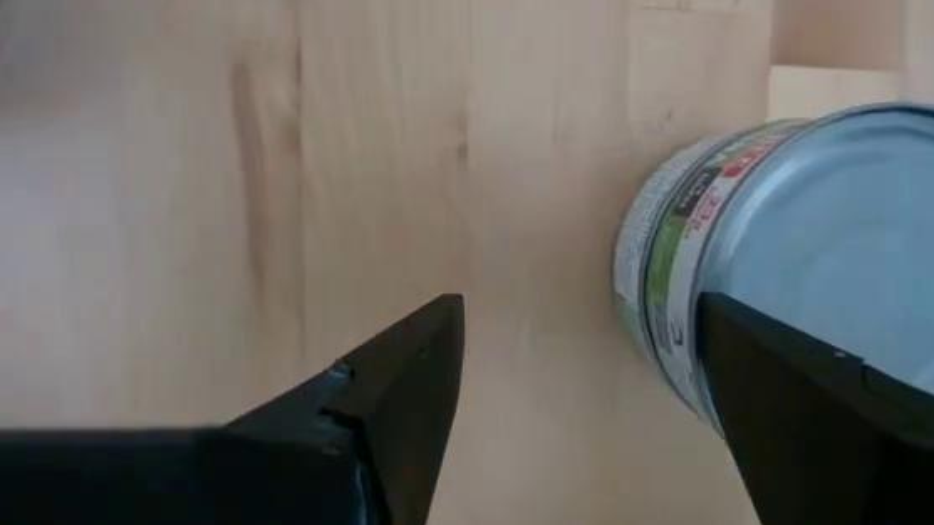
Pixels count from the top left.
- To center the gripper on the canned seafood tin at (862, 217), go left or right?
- Right, no doubt.
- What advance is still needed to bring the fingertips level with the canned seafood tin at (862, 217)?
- Estimated 0.007 m.
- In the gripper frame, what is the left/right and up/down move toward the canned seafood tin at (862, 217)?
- The gripper should go 0.056 m to the right and 0.020 m up.
